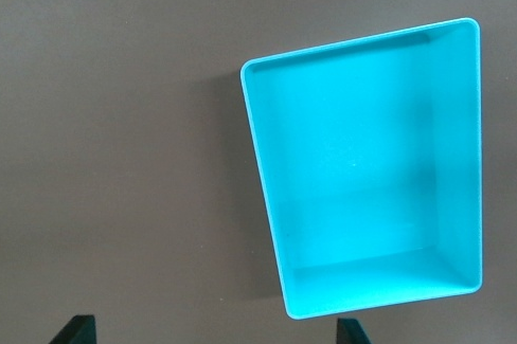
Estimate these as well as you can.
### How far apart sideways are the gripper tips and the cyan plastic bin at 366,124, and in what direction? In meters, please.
right 0.169

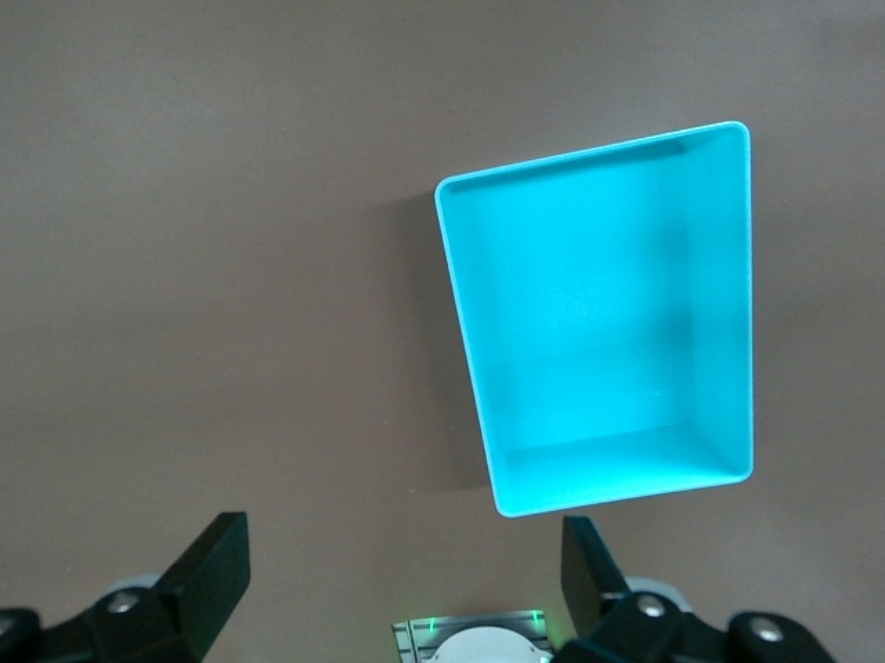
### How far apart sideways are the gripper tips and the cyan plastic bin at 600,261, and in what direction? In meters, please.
right 0.168

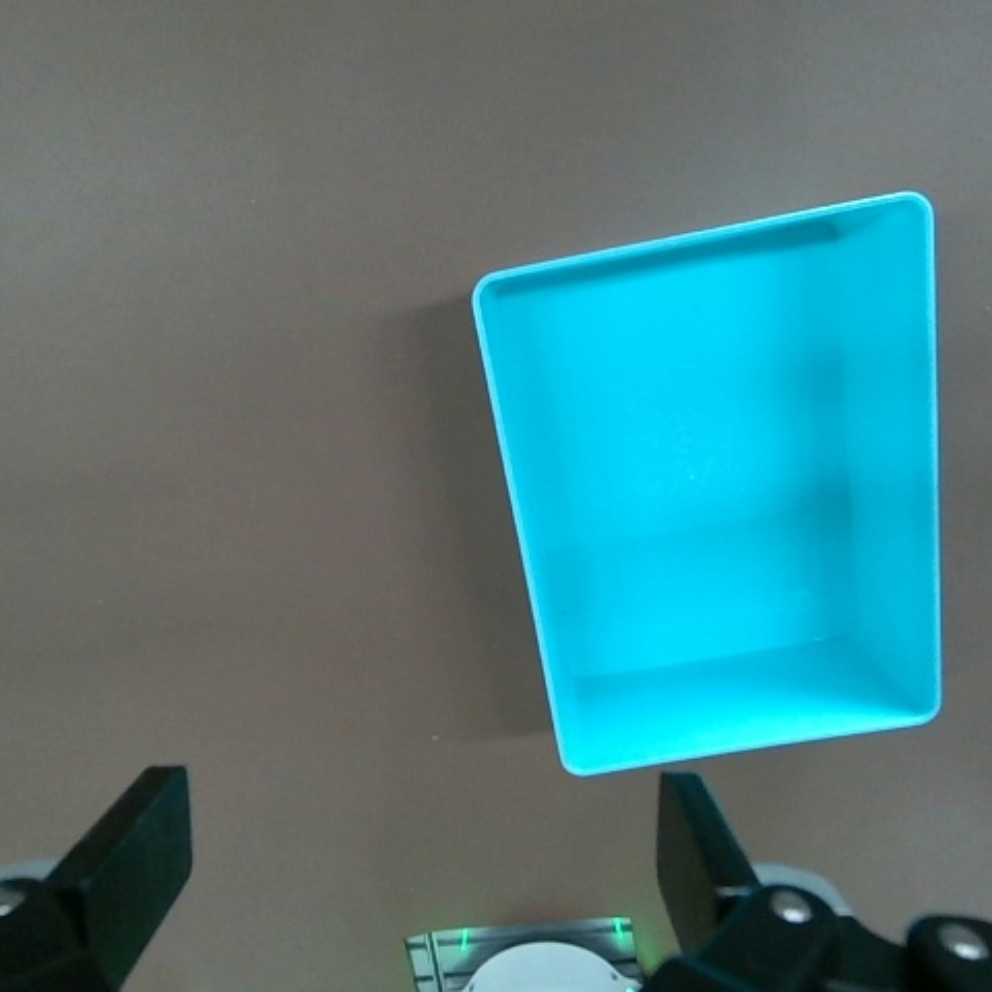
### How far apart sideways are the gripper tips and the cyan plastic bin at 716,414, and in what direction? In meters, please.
right 0.171

